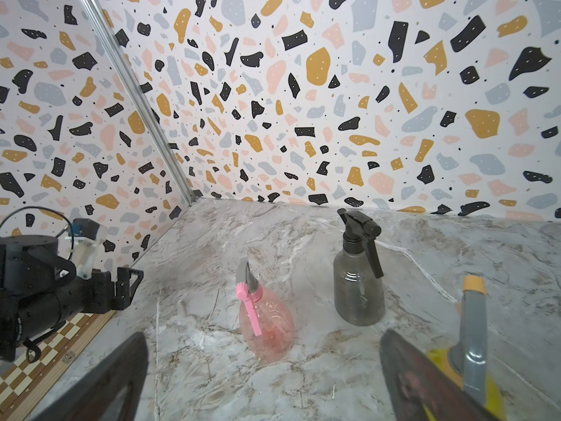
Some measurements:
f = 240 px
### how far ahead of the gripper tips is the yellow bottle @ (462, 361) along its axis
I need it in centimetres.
6.3cm more.

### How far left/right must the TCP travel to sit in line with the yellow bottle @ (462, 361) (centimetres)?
Approximately 16.5cm right.

